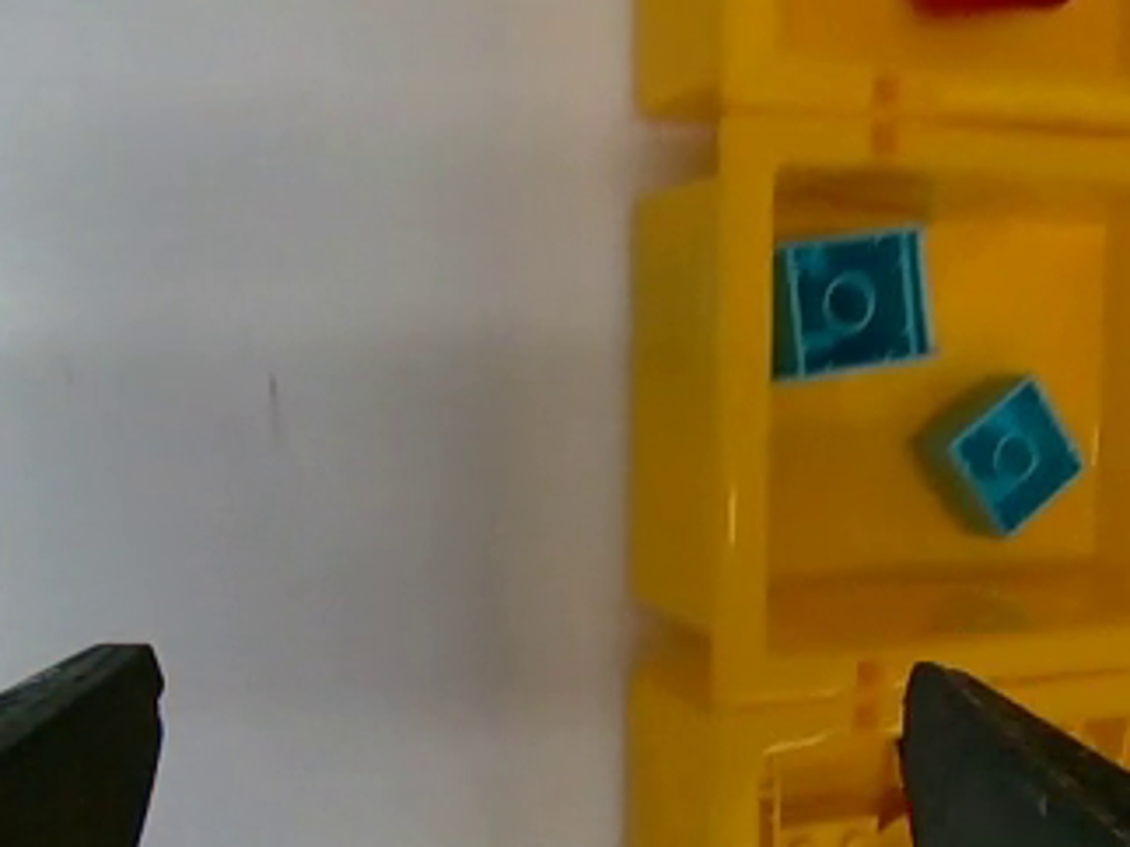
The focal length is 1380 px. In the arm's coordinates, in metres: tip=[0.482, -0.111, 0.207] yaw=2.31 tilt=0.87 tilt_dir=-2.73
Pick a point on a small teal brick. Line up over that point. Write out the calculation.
Small teal brick: at (1002, 453)
Going straight down, the gripper lands at: (275, 549)
Error right in the image ≈ 0.190 m
Error up in the image ≈ 0.023 m
Image right, in the arm's axes = (cos(yaw), sin(yaw)) = (cos(2.31), sin(2.31)) = (-0.674, 0.739)
Image up, in the arm's axes = (-sin(yaw), cos(yaw)) = (-0.739, -0.674)
Move = error right × image right + error up × image up = 0.190 × (-0.674, 0.739) + 0.023 × (-0.739, -0.674) = (-0.145, 0.125) m
New position = tip + move = (0.482, -0.111) + (-0.145, 0.125) = (0.337, 0.014) m
Distance to move = √((-0.145)² + 0.125²) = 0.191 m
Lined up to begin with (within 0.02 m)? 0.191 ≥ 0.02, so no
